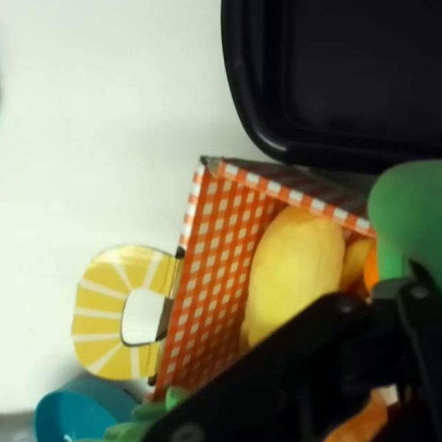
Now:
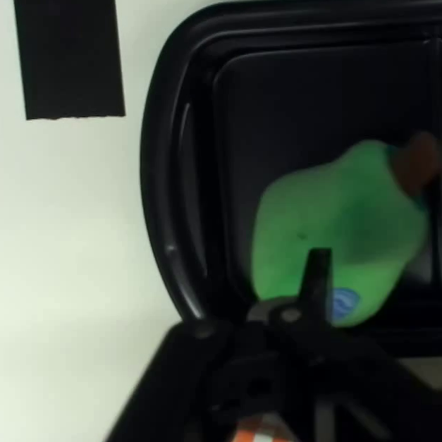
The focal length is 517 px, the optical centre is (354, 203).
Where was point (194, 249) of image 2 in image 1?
[256, 71]
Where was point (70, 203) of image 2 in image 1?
[170, 26]
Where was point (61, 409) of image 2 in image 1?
[152, 188]
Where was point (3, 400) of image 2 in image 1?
[113, 175]
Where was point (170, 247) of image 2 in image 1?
[238, 63]
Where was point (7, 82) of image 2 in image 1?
out of view
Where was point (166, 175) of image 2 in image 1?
[240, 6]
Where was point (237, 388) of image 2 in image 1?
on the gripper
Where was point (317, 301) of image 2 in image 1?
on the gripper
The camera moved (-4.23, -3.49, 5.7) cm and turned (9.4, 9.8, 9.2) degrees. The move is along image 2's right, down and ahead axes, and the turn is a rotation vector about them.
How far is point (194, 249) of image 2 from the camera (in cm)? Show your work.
Same point in image 1: (256, 71)
Lens distortion: small
With the camera's turn undone = (256, 71) rotated by (-9.4, -9.8, -9.2) degrees = (150, 179)
Shift in y = 179 - 249 = -70 px
Pixels from centre = 179 - 203 = -24 px
Depth = (focal length × move down - pixels from centre × move ahead) / shift = (517 × (-3.49) - (-24) × 5.7) / (-70) = (-1804.33 - (-136.8)) / (-70) = -1667.53 / (-70) = 23.8 cm
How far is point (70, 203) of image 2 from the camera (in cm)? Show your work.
Same point in image 1: (170, 26)
Lens distortion: small
With the camera's turn undone = (170, 26) rotated by (-9.4, -9.8, -9.2) degrees = (51, 146)
Shift in y = 146 - 203 = -57 px
Pixels from centre = 146 - 203 = -57 px
Depth = (focal length × move down - pixels from centre × move ahead) / shift = (517 × (-3.49) - (-57) × 5.7) / (-57) = (-1804.33 - (-324.9)) / (-57) = -1479.43 / (-57) = 26.0 cm
